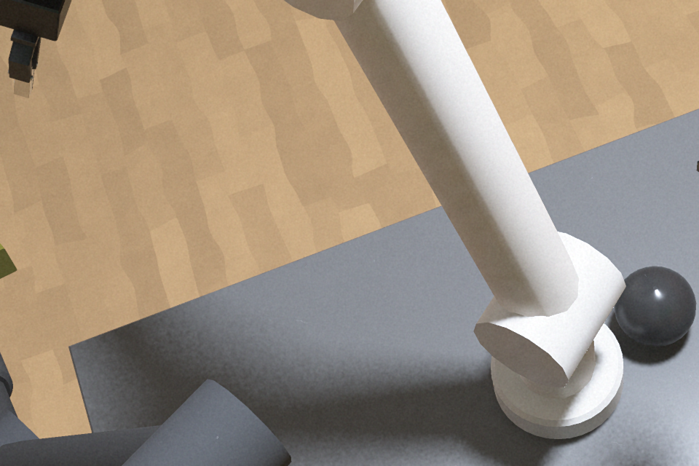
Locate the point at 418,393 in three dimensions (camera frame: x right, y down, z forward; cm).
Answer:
(5.8, 13.6, 138.2)

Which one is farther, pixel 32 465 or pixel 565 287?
pixel 565 287

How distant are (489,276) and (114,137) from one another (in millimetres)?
1566

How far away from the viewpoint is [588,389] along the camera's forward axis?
4.337 feet

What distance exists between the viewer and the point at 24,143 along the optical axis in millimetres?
2676

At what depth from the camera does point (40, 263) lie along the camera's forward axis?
8.397ft

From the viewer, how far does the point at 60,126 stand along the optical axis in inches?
105.56

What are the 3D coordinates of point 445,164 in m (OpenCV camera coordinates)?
(0.063, -0.045, 1.069)

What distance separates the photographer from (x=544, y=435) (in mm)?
1337

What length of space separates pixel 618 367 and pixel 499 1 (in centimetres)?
142.0

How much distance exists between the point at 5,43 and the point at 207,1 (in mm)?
354

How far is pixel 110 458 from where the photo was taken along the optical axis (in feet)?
2.87

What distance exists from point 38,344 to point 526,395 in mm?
1317

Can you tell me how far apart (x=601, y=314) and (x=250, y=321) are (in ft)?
1.15

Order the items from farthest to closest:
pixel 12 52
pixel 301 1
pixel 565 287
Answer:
pixel 12 52 → pixel 565 287 → pixel 301 1

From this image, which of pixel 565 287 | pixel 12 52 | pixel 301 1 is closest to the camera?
pixel 301 1

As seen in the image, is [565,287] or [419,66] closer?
[419,66]

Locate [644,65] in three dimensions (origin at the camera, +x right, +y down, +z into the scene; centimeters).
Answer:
(46.2, -26.3, 255.8)

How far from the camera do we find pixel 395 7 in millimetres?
962

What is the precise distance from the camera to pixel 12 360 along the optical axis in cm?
248.5

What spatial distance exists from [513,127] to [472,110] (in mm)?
1508

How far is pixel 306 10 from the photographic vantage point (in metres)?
0.96
